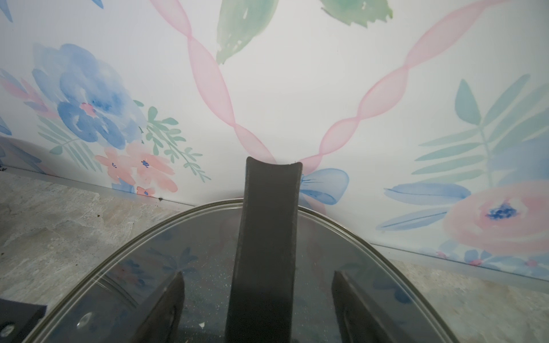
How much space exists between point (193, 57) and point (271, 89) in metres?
0.09

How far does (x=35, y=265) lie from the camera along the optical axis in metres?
0.25

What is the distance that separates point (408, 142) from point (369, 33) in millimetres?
120

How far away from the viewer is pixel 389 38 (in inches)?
6.67

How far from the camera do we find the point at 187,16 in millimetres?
190

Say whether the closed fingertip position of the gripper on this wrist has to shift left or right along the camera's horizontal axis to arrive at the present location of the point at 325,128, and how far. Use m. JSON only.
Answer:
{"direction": "right", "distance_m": 0.074}

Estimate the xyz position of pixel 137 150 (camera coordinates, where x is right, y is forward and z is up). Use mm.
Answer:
(-199, 307, 32)

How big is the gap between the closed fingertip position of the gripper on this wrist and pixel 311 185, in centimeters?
20.2

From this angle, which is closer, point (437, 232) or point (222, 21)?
point (222, 21)

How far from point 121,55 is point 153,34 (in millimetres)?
53

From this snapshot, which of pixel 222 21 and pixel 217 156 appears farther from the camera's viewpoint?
pixel 217 156

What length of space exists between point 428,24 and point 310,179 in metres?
0.18

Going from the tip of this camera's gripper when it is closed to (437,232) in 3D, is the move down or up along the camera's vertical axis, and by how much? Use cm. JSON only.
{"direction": "down", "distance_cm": 3.2}

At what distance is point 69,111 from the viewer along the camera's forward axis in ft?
0.95

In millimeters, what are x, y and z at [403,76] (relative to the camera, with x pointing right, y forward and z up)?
(135, 183, 85)

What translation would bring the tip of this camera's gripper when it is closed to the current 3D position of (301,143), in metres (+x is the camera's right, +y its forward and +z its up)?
(0.049, 0.151, 0.084)

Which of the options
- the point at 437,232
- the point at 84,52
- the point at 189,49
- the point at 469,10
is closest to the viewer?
the point at 469,10

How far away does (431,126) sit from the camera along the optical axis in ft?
0.67

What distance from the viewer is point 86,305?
0.508 ft

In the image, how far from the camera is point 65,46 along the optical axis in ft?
0.76

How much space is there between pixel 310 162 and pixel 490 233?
26.5 centimetres

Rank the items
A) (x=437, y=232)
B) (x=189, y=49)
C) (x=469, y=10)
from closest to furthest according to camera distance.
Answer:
(x=469, y=10), (x=189, y=49), (x=437, y=232)

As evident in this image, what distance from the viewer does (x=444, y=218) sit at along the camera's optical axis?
267 millimetres

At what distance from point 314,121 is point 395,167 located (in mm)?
117

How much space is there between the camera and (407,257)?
28.5 centimetres

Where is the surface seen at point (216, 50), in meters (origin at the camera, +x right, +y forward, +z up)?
(-0.049, 0.203, 0.119)

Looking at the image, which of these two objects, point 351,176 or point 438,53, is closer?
point 438,53
